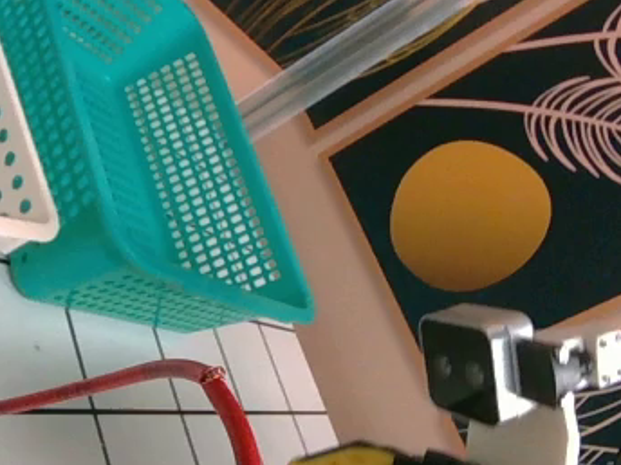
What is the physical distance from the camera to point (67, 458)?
0.396m

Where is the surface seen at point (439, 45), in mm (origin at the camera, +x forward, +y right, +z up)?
(901, 156, 227)

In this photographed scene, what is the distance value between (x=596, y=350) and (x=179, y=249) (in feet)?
1.346

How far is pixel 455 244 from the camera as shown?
84.5cm

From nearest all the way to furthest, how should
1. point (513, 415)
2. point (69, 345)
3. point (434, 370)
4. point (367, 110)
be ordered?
point (513, 415) < point (434, 370) < point (69, 345) < point (367, 110)

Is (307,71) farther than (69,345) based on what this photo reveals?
Yes

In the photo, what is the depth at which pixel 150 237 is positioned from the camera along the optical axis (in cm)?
61.1

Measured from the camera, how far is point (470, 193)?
0.851m

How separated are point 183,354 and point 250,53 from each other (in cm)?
43.5

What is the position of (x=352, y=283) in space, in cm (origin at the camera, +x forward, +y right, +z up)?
(88.0, 5.0, -6.3)

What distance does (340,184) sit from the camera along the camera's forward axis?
914 mm

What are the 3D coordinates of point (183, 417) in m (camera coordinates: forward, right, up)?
(0.525, -0.096, -0.139)

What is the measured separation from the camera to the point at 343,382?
85.5 centimetres

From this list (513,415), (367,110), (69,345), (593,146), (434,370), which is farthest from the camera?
(367,110)

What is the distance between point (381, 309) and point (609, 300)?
0.797 ft

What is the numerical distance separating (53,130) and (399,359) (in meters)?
0.538

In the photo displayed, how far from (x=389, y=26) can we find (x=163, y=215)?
42.4 centimetres

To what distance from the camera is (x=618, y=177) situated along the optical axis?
31.18 inches

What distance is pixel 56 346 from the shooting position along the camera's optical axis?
437 mm

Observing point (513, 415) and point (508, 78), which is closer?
point (513, 415)

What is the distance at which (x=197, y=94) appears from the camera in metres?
0.673

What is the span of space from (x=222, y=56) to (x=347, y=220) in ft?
0.822
